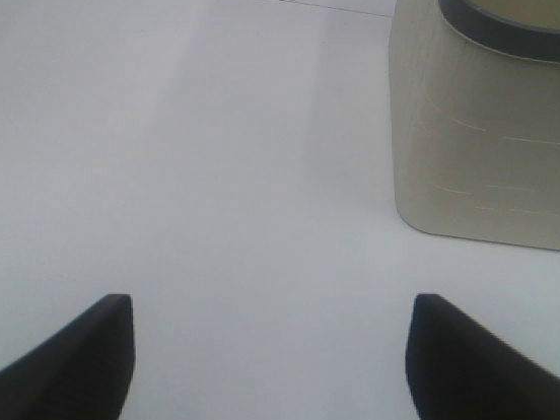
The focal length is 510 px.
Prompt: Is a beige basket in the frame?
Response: Yep

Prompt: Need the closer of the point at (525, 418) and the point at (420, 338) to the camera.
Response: The point at (525, 418)

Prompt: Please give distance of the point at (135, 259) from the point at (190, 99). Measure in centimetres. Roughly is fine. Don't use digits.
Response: Twenty-one centimetres

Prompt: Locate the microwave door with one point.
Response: Not in view

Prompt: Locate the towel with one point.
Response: Not in frame

